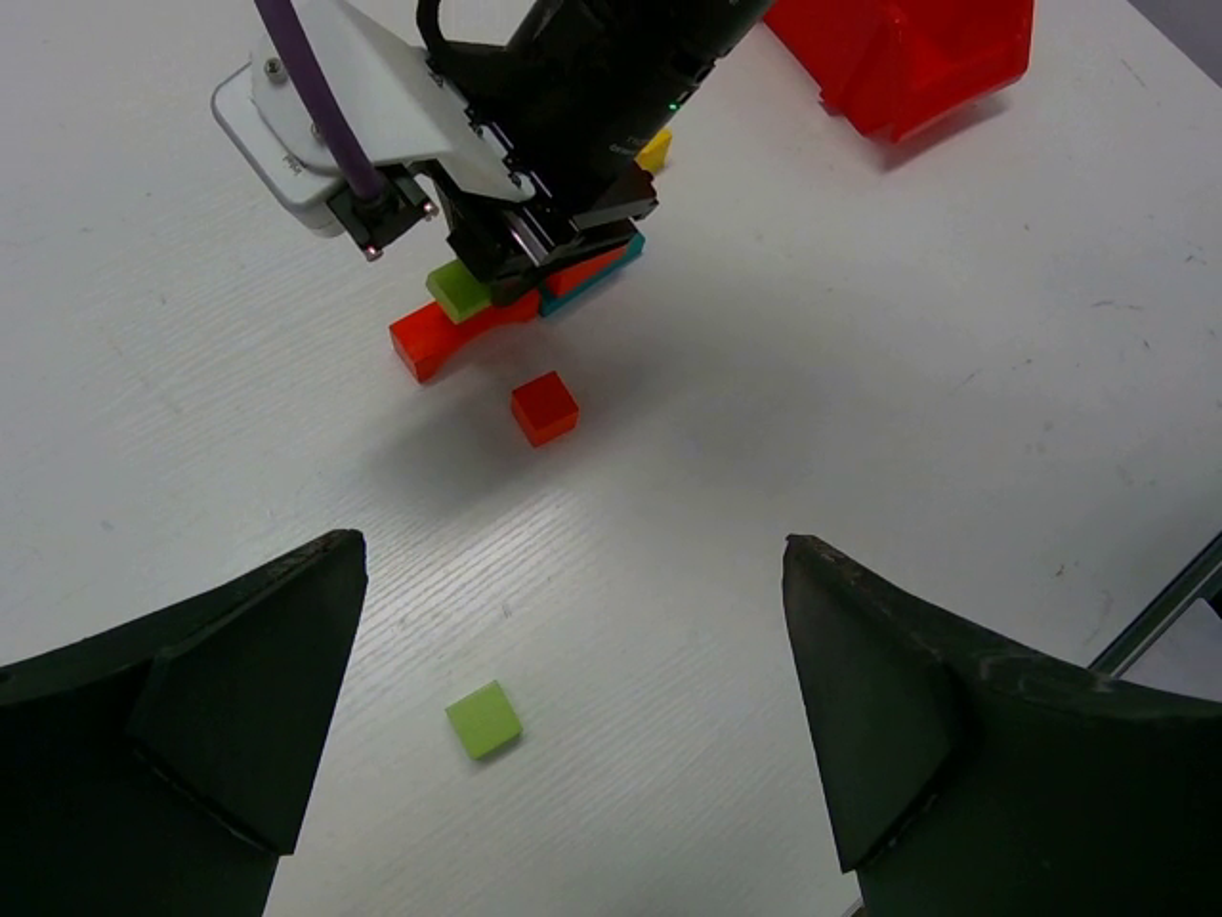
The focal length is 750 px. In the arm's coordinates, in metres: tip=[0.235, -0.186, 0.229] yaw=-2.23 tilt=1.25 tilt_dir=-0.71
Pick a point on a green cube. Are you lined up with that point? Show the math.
Green cube: at (485, 721)
Where the gripper would land if lowered vertically: (510, 665)
Offset right in the picture ~ -0.010 m
Offset up in the picture ~ -0.026 m
Picture right, in the arm's axes = (cos(yaw), sin(yaw)) = (cos(-2.23), sin(-2.23)) = (-0.612, -0.790)
Picture up, in the arm's axes = (-sin(yaw), cos(yaw)) = (0.790, -0.612)
Move = offset right * picture right + offset up * picture up = -0.010 * (-0.612, -0.790) + (-0.026) * (0.790, -0.612) = (-0.014, 0.024) m
New position = tip + move = (0.235, -0.186) + (-0.014, 0.024) = (0.221, -0.162) m
Distance to move = sqrt((-0.014)**2 + 0.024**2) = 0.028 m
Lined up (within 0.02 m)? 0.028 >= 0.02, so no
